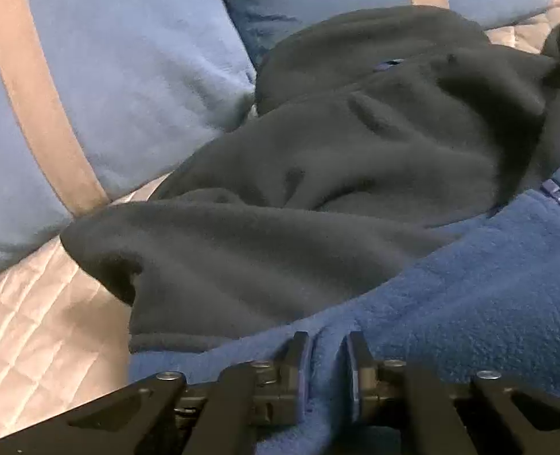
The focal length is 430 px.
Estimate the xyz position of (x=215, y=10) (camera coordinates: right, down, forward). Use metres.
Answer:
(-0.063, -0.198, 0.350)

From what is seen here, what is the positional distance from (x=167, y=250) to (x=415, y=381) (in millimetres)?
131

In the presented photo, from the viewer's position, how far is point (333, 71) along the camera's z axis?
11.73 inches

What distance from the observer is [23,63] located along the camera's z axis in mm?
295

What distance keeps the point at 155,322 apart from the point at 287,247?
0.209ft

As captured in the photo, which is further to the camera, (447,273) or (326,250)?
(326,250)

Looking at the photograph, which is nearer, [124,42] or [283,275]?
[283,275]

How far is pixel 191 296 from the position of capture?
6.58 inches

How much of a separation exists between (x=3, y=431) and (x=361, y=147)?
0.33 meters

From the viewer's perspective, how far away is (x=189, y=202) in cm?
20.1

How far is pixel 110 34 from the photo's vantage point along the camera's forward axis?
315mm

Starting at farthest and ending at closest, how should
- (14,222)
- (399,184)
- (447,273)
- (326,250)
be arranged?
(14,222), (399,184), (326,250), (447,273)

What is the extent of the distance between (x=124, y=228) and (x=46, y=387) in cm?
16.1

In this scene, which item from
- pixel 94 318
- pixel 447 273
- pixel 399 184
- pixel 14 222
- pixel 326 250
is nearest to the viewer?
pixel 447 273

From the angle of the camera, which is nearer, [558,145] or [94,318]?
[558,145]

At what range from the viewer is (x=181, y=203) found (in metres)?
0.20

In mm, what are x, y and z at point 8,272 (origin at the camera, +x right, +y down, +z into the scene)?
(-279, 40, 368)

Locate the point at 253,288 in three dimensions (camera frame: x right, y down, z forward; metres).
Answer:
(-0.011, 0.025, 0.174)

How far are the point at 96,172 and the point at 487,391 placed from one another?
0.36m

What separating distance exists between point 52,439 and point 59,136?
32.5cm

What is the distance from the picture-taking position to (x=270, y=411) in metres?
0.09

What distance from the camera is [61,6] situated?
0.29 m

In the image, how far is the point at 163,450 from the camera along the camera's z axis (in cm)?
7.4
